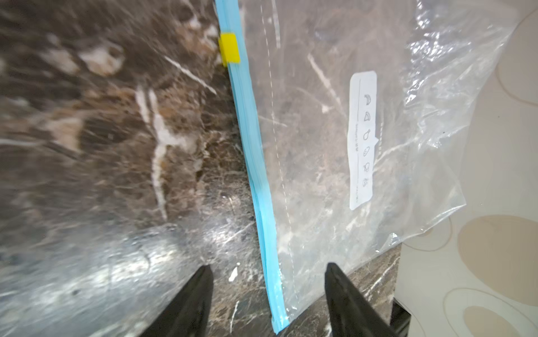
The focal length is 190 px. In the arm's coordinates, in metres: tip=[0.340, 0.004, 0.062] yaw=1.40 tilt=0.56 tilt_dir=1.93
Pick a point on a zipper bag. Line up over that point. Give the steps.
Zipper bag: pixel (320, 131)
Going straight down, the gripper lands at: (236, 228)
Gap right in the picture ≈ 0.076 m
Gap up in the picture ≈ 0.066 m
Picture right, in the arm's axes = (cos(yaw), sin(yaw)) = (cos(1.40), sin(1.40)) = (0.170, 0.985)
Picture up, in the arm's axes = (-sin(yaw), cos(yaw)) = (-0.985, 0.170)
Move = gap right * picture right + gap up * picture up = 0.076 * (0.170, 0.985) + 0.066 * (-0.985, 0.170) = (-0.052, 0.086) m
Target = tip + move = (0.340, 0.004) + (-0.052, 0.086) = (0.288, 0.090) m
Length of the move = sqrt((-0.052)^2 + 0.086^2) = 0.100 m
Lined up before moving (within 0.02 m)? 0.100 >= 0.02, so no
